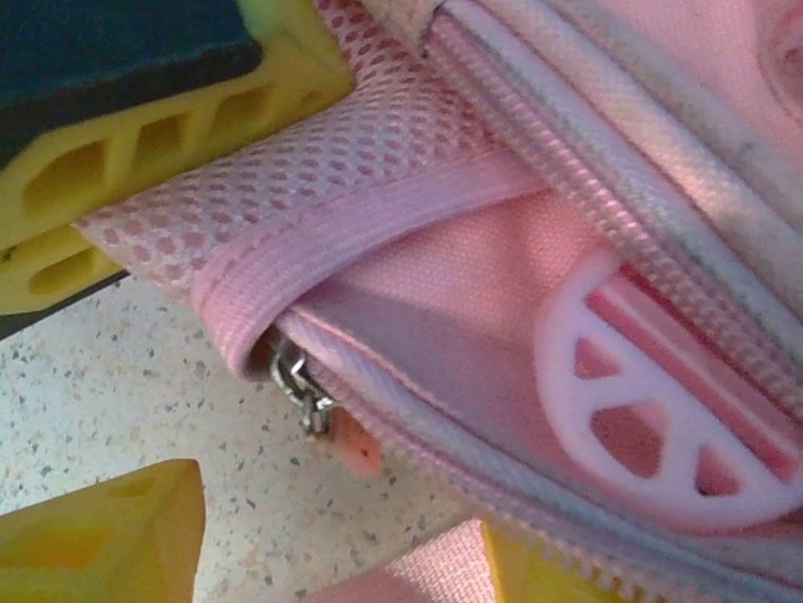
Operator: Does the left side of the frame lie nearer to the pink plastic buckle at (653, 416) than the right side does?
a. no
b. yes
Robot: a
Operator: Which way does the pink plastic buckle slide in the picture if it's pulled away from the metal zip slider, left or right?
a. left
b. right
Robot: b
